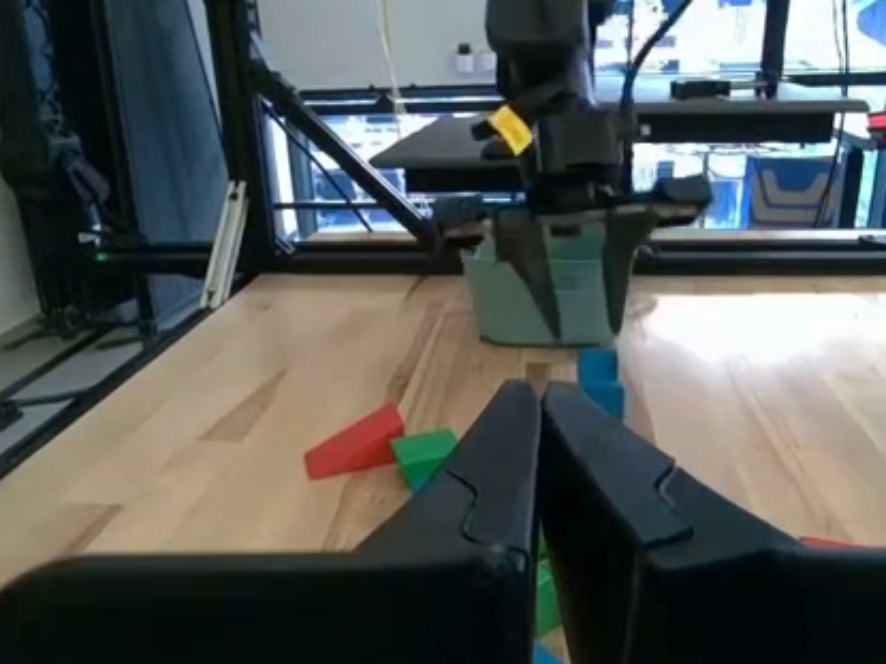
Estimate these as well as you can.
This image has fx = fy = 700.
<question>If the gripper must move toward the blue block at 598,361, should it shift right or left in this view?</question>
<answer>right</answer>
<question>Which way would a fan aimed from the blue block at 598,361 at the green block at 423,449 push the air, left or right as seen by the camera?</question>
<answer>left</answer>
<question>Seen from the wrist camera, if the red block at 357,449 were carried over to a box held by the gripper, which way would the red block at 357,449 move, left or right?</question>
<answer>right</answer>
